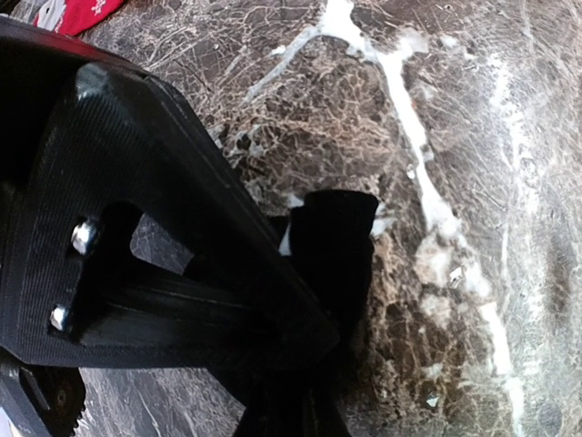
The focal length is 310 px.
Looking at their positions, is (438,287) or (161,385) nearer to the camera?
(438,287)

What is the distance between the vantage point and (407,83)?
0.269 feet

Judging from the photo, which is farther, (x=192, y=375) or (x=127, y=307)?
(x=192, y=375)

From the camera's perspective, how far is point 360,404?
0.09m

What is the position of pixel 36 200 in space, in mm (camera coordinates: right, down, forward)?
(-38, -3, 38)

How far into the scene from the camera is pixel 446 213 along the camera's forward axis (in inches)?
3.10

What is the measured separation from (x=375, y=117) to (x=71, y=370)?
146 millimetres

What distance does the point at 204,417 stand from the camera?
0.07m

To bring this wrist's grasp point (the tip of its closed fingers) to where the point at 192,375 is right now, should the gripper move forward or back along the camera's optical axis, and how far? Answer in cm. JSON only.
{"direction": "forward", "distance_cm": 3.0}

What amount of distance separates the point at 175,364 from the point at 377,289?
0.06 meters

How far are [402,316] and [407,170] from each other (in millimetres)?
42

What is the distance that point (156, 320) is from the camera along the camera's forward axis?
0.211 ft

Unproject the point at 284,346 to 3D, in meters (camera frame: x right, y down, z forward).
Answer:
(0.000, 0.031, 0.072)

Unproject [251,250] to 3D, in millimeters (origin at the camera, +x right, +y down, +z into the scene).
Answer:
(-6, 6, 56)

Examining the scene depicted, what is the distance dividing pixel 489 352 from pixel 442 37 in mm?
96

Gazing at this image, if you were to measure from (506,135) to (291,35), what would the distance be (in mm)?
78

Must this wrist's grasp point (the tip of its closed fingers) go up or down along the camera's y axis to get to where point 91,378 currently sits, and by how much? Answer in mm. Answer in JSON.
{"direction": "down", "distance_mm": 55}

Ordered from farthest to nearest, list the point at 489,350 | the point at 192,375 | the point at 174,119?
1. the point at 192,375
2. the point at 489,350
3. the point at 174,119

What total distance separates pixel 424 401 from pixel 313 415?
0.136ft

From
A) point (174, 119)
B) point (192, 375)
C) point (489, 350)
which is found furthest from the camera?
point (192, 375)

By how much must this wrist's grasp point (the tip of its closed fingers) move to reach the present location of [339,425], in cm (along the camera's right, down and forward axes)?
(1.1, -0.5, -3.0)

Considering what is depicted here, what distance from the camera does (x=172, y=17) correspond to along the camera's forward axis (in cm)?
12.5

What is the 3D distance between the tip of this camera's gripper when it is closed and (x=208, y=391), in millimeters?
47

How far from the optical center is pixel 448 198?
7.9cm

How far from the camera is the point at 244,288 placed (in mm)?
60

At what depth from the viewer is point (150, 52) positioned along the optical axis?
0.431 feet
